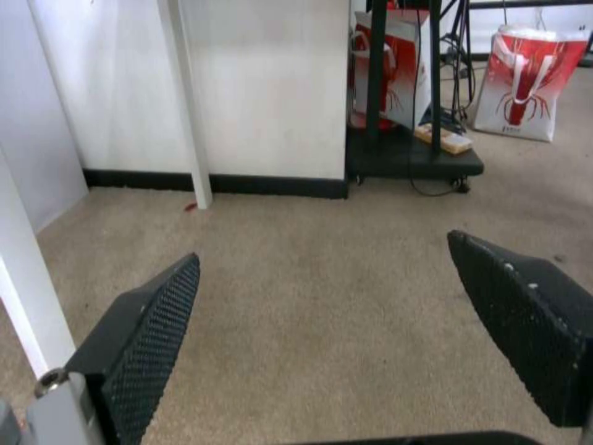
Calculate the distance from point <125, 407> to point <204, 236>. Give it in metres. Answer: 0.768
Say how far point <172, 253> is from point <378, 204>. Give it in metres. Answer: 0.587
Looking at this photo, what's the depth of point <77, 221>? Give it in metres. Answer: 0.881
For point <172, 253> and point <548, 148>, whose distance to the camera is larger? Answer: point <548, 148>
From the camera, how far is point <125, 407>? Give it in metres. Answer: 0.071
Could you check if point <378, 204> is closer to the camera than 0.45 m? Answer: No.
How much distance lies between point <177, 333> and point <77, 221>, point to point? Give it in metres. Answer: 1.000
